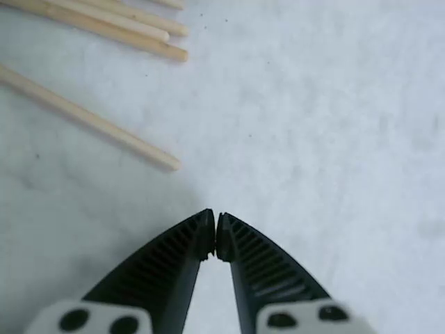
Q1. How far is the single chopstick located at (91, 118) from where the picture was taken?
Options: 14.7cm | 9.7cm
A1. 14.7cm

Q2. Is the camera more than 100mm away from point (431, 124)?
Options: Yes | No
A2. Yes

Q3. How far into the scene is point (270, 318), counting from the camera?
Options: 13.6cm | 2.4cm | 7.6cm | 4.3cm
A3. 7.6cm

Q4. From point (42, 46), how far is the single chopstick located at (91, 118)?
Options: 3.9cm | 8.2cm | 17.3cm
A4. 3.9cm

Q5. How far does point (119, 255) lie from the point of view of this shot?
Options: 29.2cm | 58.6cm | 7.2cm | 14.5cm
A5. 14.5cm

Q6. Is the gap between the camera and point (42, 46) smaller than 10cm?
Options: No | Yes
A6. No

